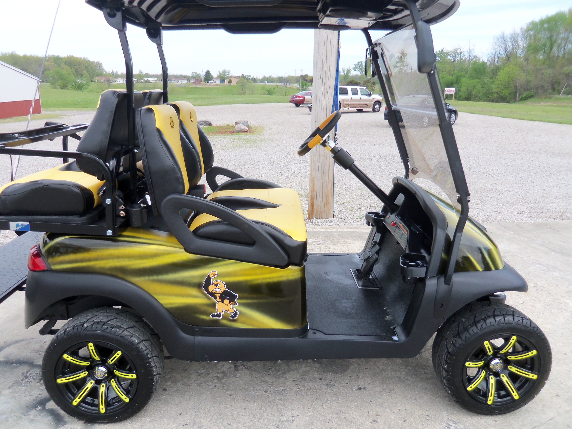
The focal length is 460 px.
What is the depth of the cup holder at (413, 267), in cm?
194.1
